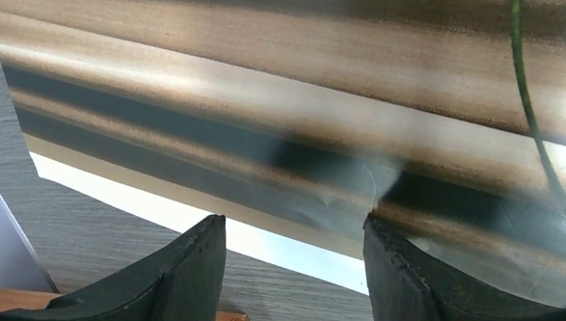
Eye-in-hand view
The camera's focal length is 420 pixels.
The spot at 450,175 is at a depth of 13 cm.
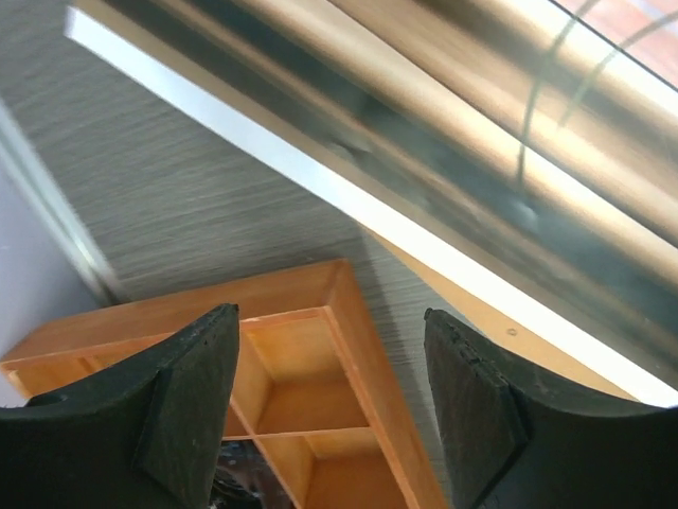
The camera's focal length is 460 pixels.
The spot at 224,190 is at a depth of 26 cm.
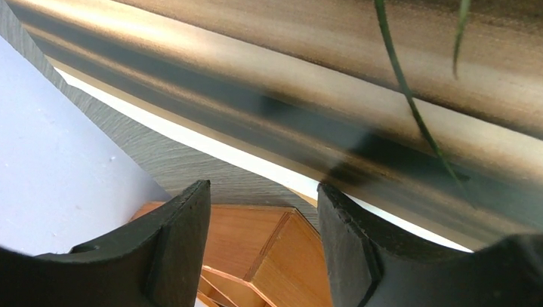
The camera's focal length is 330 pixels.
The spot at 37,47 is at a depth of 22 cm.
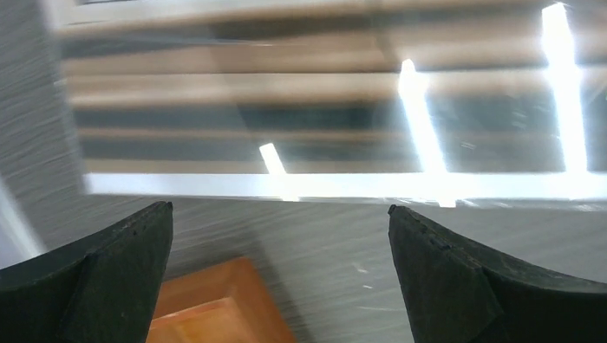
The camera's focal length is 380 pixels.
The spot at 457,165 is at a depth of 24 cm.
